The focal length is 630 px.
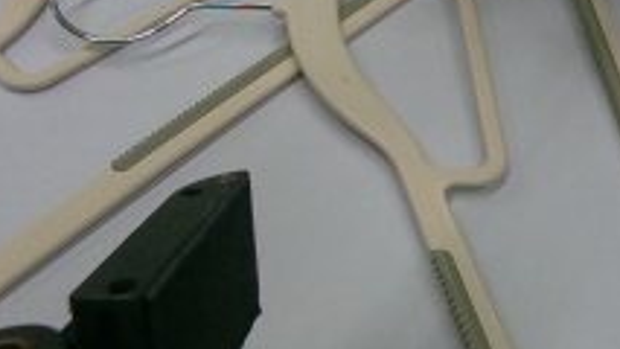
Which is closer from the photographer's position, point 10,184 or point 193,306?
point 193,306

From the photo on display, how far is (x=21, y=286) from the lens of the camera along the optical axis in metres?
0.185

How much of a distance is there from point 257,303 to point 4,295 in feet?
0.351

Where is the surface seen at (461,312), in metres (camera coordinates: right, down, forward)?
(0.042, 0.038, 0.171)

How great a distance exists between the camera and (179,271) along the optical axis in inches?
3.05

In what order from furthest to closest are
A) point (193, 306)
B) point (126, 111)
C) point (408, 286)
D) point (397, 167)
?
point (126, 111)
point (397, 167)
point (408, 286)
point (193, 306)

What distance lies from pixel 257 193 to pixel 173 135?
36 millimetres

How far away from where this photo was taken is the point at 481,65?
22.7 cm

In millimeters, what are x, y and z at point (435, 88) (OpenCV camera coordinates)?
(45, -31, 223)

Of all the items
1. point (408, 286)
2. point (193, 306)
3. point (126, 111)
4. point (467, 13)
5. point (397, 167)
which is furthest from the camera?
point (467, 13)

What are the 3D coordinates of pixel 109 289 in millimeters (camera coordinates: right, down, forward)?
(-21, 13, 74)

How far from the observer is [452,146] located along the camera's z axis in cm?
20.7

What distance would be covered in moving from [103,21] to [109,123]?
51 millimetres

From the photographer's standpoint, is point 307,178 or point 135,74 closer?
point 307,178

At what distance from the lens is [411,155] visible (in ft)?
0.665

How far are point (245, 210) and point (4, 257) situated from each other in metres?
0.117

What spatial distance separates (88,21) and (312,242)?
126 mm

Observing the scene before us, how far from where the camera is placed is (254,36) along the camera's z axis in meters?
0.241

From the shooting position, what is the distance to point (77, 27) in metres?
0.247

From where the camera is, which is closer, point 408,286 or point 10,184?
point 408,286

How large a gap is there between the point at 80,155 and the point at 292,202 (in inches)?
2.69

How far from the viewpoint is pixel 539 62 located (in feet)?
0.753

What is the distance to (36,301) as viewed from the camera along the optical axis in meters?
0.182
